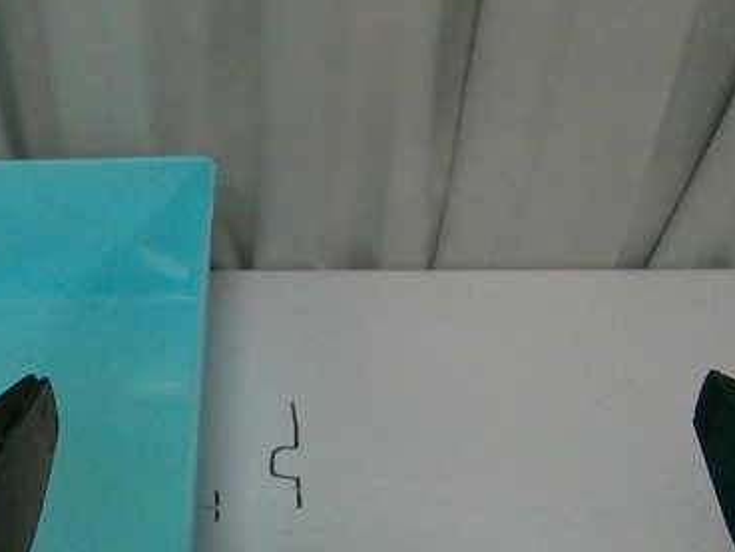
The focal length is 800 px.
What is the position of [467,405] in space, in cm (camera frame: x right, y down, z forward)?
(5.6, 7.4, 47.1)

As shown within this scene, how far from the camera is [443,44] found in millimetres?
466

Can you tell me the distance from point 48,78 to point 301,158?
162 mm

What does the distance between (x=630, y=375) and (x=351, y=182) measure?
20.8 centimetres

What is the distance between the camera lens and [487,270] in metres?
0.579

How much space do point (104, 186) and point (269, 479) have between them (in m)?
0.199

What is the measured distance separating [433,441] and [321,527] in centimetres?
8.4

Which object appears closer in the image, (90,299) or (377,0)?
(377,0)

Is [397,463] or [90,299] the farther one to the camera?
[90,299]

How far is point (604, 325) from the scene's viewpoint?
21.34 inches

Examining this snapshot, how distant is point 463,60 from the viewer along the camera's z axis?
0.477 metres

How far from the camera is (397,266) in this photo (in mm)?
568

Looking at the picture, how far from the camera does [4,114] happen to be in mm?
462

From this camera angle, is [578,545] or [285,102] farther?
[285,102]

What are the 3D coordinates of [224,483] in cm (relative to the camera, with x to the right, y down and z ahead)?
(-7.4, 10.6, 41.1)

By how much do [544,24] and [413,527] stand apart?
0.280m

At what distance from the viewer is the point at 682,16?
0.459 m

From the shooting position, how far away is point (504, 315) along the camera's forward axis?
1.781 feet

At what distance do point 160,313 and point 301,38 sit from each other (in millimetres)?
197

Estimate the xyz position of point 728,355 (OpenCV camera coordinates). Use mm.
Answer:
(226, 49, 529)

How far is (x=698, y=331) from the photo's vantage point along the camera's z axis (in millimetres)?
545
